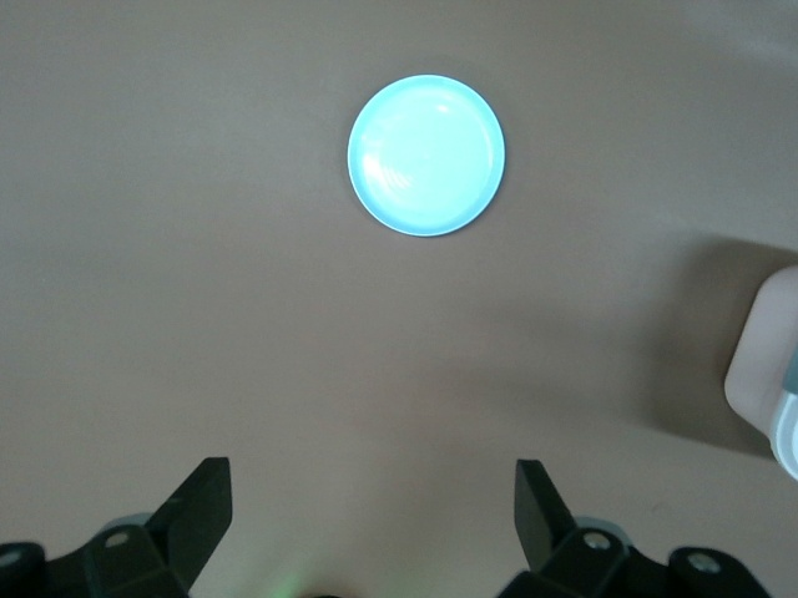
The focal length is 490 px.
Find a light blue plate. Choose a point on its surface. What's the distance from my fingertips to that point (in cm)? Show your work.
Where the fingertips would meet: at (372, 486), depth ≈ 16.4 cm
Light blue plate: at (425, 140), depth ≈ 57.7 cm
Ahead = object depth - fingertip depth = 57.7 - 16.4 = 41.3 cm
Right of the fingertips ≈ 3.8 cm
Down from the fingertips ≈ -25.9 cm
Total distance = √(ahead² + right² + down²) = √(41.3² + 3.8² + (-25.9)²) = 48.9 cm
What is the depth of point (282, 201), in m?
0.610
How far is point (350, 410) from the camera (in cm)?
64.9
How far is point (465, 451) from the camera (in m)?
0.647
